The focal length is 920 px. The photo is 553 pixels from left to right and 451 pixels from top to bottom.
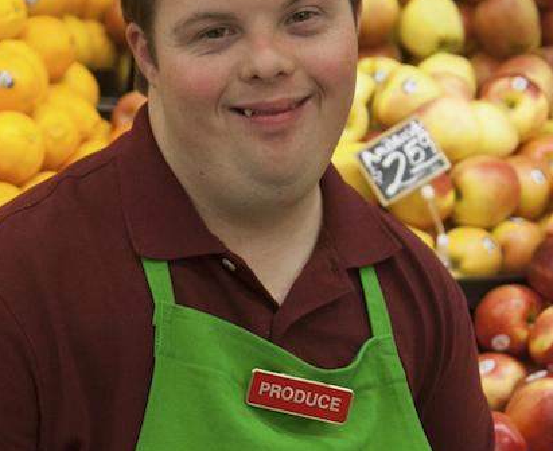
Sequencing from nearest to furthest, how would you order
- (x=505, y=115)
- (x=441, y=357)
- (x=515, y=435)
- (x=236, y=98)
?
1. (x=236, y=98)
2. (x=441, y=357)
3. (x=515, y=435)
4. (x=505, y=115)

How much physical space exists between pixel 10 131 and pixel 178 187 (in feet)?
3.52

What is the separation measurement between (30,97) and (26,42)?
0.25m

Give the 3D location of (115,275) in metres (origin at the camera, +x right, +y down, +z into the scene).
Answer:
(-0.23, 0.07, 1.30)

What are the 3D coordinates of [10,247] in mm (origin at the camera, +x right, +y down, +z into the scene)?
(-367, 30, 1259)

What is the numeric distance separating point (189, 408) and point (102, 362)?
0.45 ft

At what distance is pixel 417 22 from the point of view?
3.05 m

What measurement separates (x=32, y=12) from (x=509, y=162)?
1494 mm

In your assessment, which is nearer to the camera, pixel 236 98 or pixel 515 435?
pixel 236 98

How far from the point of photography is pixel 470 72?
10.0 ft

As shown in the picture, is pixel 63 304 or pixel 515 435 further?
pixel 515 435

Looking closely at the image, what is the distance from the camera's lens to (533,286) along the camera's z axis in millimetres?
2529

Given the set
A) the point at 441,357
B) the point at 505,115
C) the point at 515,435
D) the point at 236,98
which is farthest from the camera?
the point at 505,115

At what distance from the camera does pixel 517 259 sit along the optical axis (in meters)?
2.64

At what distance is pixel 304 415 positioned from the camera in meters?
1.37

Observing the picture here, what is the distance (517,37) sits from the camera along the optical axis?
121 inches

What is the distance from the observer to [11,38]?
2.52 m

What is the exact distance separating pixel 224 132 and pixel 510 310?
139cm

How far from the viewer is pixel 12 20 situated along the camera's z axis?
247 centimetres

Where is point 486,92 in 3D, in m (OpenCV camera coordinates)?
(0.67, -0.43, 2.98)

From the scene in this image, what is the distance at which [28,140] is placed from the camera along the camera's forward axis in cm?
233

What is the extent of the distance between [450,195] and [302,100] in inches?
54.4

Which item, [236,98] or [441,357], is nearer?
[236,98]
